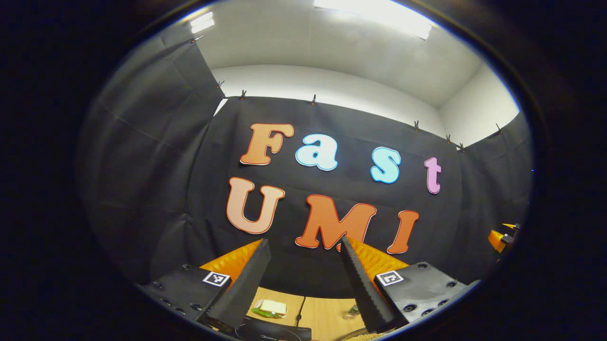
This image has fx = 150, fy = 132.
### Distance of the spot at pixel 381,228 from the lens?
Roughly 56.0 cm.

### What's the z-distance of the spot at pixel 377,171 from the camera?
Close to 59.5 cm.

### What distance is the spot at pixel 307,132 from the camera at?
The spot at pixel 307,132 sits about 66.9 cm away.

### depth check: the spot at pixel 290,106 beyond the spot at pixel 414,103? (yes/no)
no

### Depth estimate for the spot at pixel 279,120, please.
I'd estimate 69.3 cm.

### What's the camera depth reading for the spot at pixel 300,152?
I'd estimate 63.7 cm.

